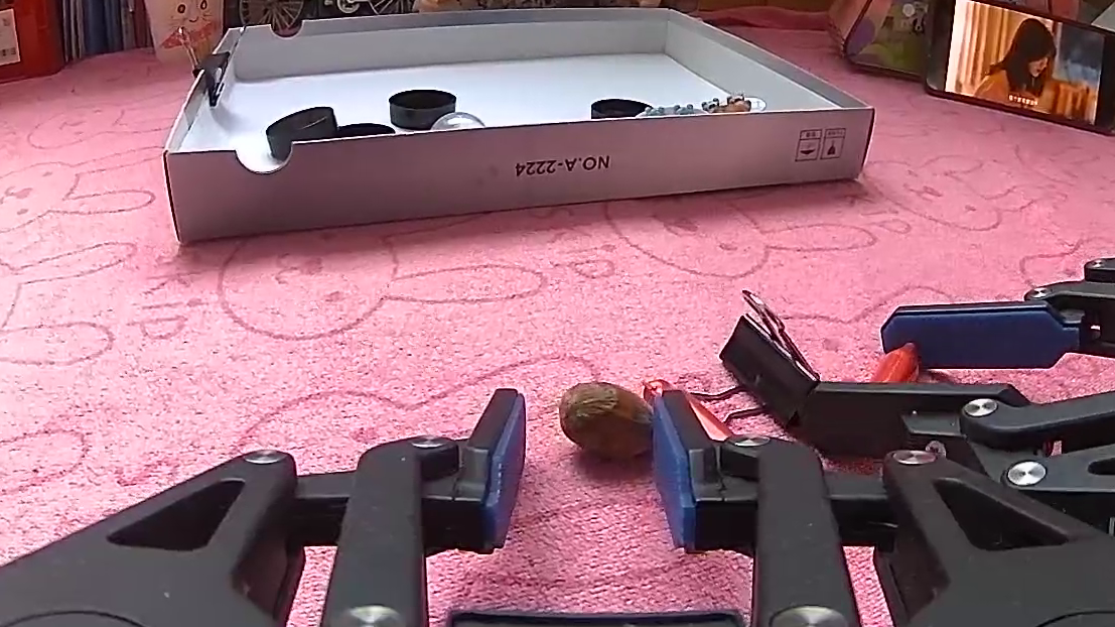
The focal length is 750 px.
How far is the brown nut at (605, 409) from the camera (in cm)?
17.8
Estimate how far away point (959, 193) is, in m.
0.349
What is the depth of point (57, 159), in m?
0.318
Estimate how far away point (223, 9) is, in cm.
51.0
